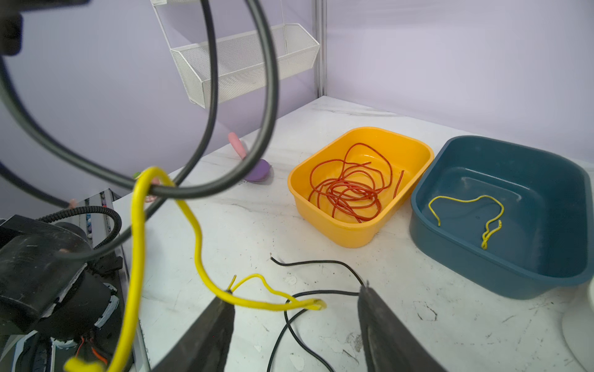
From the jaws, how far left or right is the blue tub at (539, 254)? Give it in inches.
right by 12.6
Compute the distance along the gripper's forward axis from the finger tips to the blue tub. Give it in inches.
5.3
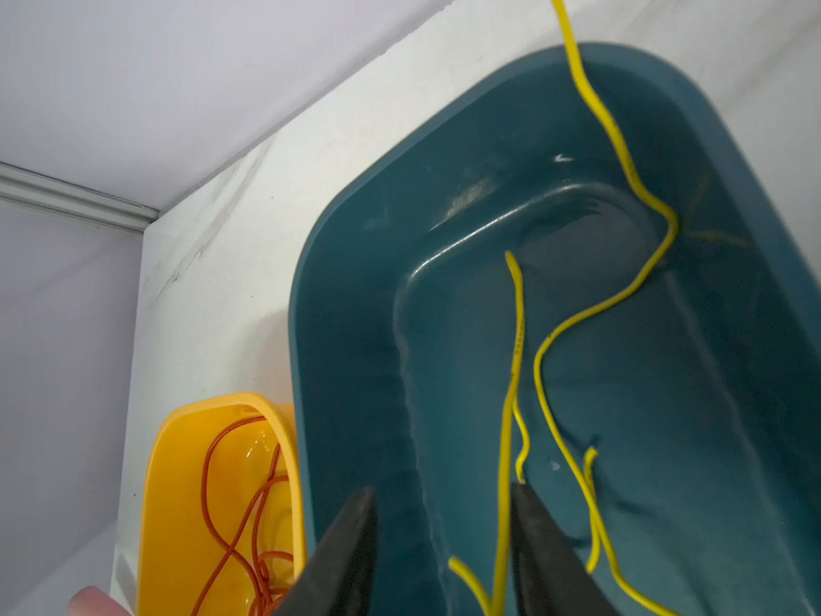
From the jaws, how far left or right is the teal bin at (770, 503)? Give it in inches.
right by 4.2
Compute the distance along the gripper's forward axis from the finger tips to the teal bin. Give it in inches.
0.4
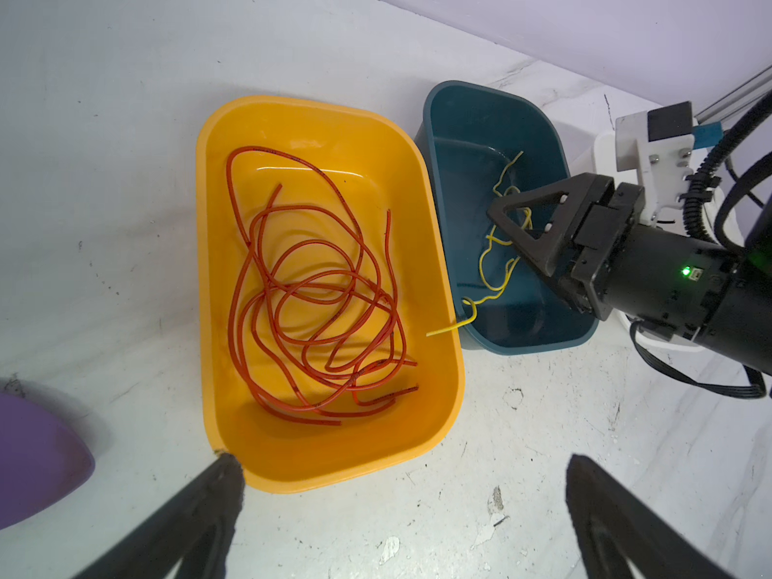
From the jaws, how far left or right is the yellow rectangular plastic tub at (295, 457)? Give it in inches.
left by 2.7
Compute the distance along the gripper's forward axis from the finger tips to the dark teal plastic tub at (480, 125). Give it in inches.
13.9
